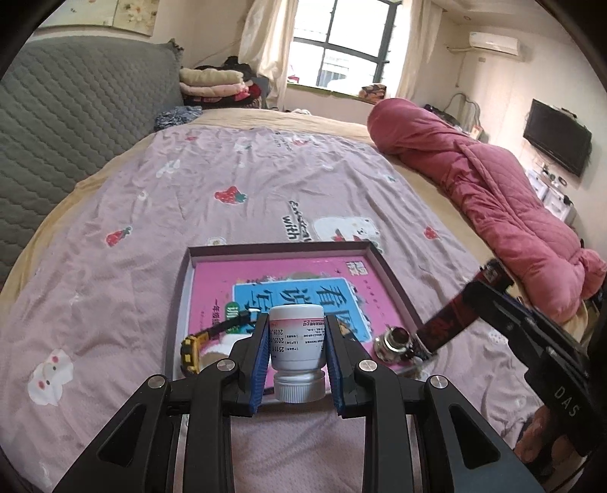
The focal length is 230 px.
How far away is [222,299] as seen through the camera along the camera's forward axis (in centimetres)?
29.9

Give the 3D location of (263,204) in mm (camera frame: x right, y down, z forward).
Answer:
(-77, -118, 487)

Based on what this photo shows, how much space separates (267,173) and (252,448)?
23.14 inches

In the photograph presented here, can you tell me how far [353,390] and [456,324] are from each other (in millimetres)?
101

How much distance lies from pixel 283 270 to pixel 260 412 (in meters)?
0.206

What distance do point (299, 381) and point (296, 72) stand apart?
364.7cm

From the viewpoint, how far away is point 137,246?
0.329 metres

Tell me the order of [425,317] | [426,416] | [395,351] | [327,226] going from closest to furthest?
1. [426,416]
2. [395,351]
3. [425,317]
4. [327,226]

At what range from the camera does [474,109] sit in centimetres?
201.5

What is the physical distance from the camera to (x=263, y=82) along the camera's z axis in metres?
1.912

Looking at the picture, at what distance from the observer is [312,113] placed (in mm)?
2441

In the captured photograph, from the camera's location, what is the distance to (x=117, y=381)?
0.564 ft

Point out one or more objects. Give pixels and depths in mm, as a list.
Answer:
- rolled red quilt (485, 197): 612 mm
- yellow-black watch (197, 343): 217 mm
- shallow box tray (280, 248): 362 mm
- pink strawberry-print sheet (189, 212): 429 mm
- white pill bottle (297, 343): 99 mm

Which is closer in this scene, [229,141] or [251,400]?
[251,400]

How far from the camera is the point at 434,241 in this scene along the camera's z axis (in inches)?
18.98

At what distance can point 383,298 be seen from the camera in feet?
1.095

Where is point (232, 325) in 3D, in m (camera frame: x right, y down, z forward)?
(-0.078, 0.075, 0.258)

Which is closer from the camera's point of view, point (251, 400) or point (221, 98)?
point (251, 400)
